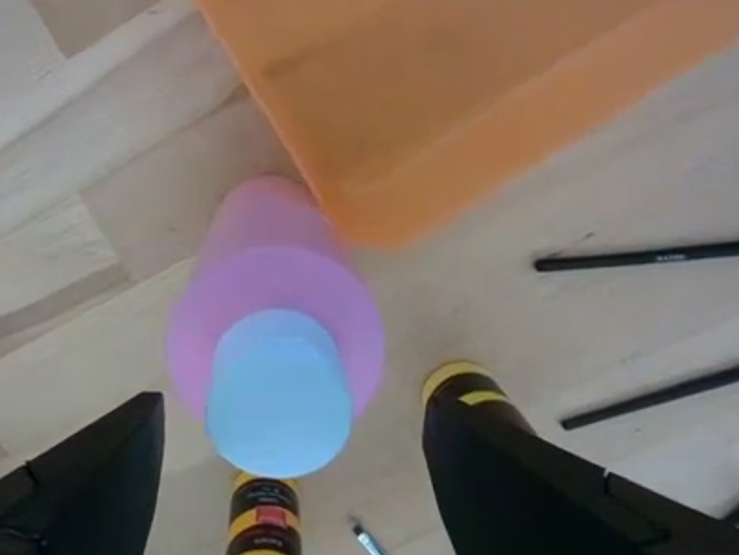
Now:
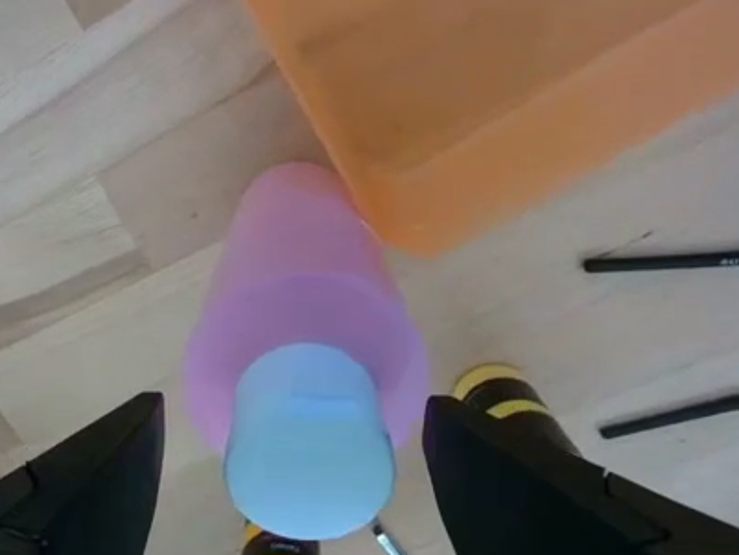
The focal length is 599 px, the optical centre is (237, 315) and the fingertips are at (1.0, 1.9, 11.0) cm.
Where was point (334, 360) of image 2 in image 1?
[300, 321]
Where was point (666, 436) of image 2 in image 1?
[622, 425]
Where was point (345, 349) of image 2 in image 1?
[311, 314]
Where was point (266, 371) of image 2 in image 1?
[241, 332]
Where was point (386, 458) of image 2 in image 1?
[346, 411]
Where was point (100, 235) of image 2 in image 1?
[84, 249]
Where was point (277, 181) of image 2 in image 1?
[249, 192]
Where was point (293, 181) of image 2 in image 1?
[264, 192]
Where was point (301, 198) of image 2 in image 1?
[271, 202]
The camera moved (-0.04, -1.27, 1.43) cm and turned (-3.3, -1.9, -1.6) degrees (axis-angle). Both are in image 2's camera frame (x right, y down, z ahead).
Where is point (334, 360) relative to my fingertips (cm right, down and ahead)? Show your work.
In image 1: (300, 321)
Lens distortion: small
Corrected for the turn = (300, 321) rotated by (3.3, 1.9, 1.6) degrees = (321, 288)
Parallax in y = 288 - 360 = -72 px
Pixels from centre = 288 - 315 = -27 px
Depth = (focal length * move down - pixels from centre * move ahead) / parallax = (599 * (-1.27) - (-27) * 1.43) / (-72) = (-760.73 - (-38.61)) / (-72) = -722.12 / (-72) = 10.0 cm
Right of the camera = (x - centre x) * depth / focal length = (334 - 237) * 10.0 / 599 = 1.6 cm
Down from the camera = (y - centre y) * depth / focal length = (360 - 315) * 10.0 / 599 = 0.8 cm
From the fingertips = (right, down, depth) - fingertips = (1.6, 0.8, 10.0) - (1.0, 1.9, 11.0) = (0.6, -1.1, -1.0) cm
Between the fingers? maybe
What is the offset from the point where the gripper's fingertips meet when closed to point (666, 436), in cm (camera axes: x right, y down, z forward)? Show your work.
In image 1: (622, 425)
Lens distortion: small
Corrected for the turn = (622, 425) rotated by (3.3, 1.9, 1.6) degrees = (644, 403)
Parallax in y = 403 - 436 = -33 px
Pixels from centre = 403 - 315 = 88 px
Depth = (focal length * move down - pixels from centre * move ahead) / parallax = (599 * (-1.27) - 88 * 1.43) / (-33) = (-760.73 - 125.84) / (-33) = -886.57 / (-33) = 26.9 cm
Right of the camera: about 19.5 cm
Down from the camera: about 5.5 cm
From the fingertips = (right, down, depth) - fingertips = (19.5, 5.5, 26.9) - (1.0, 1.9, 11.0) = (18.5, 3.6, 15.9) cm
Between the fingers? no
